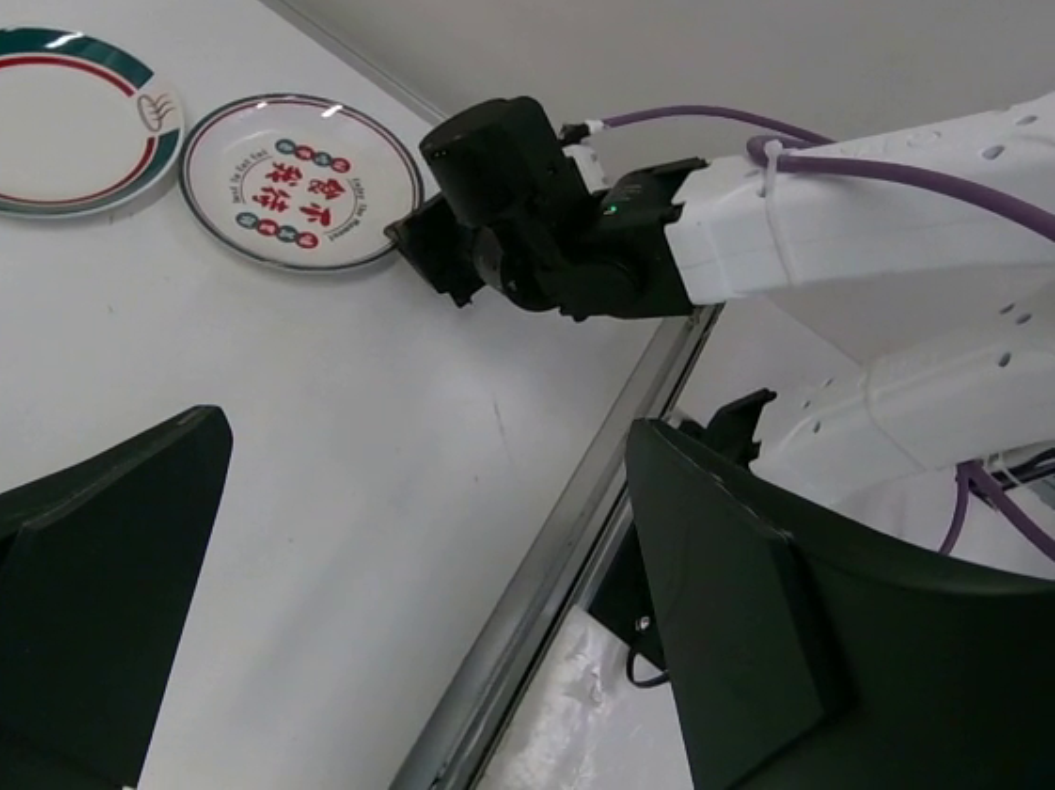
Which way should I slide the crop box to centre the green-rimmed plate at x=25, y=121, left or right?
Left

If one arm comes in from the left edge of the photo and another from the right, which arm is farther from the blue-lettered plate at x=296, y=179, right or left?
Right

